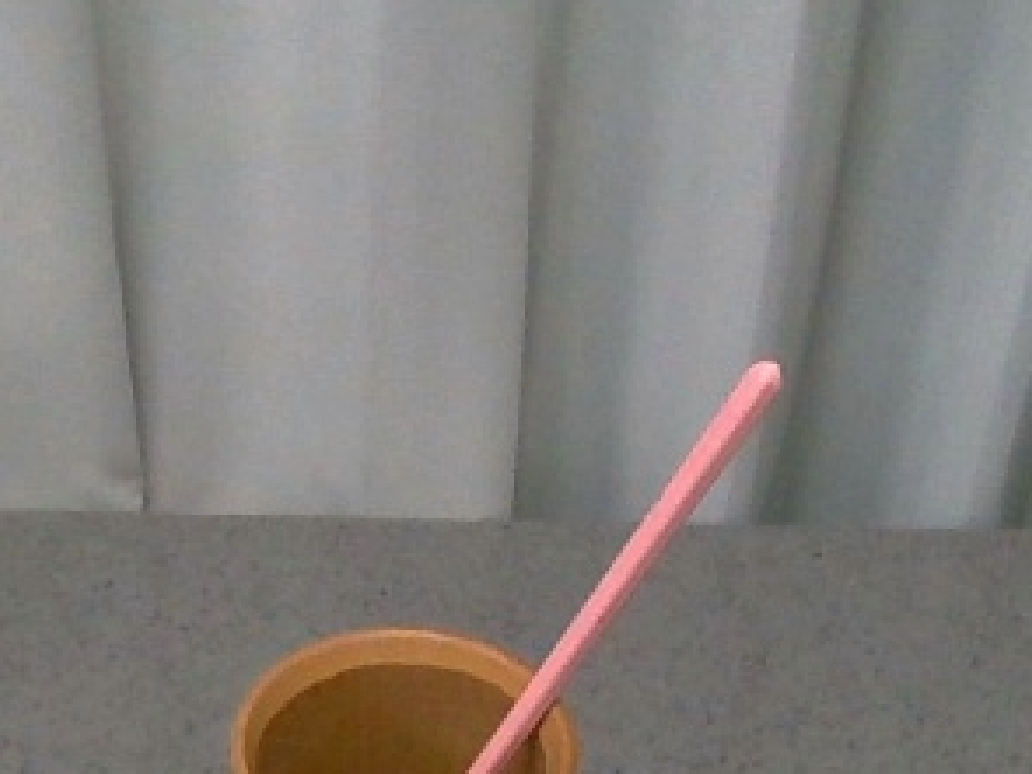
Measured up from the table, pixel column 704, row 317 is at 0.096 metres.
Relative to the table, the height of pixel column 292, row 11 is 0.223 metres.
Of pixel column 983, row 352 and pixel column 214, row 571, pixel column 214, row 571 is lower.
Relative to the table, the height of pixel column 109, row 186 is 0.146 metres.
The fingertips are 0.282 metres off the table.
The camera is 0.354 metres above the table.
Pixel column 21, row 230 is 0.140 metres above the table.
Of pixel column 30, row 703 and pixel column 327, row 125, pixel column 30, row 703 is lower.
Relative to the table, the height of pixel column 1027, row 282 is 0.114 metres.
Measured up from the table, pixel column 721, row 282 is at 0.113 metres.
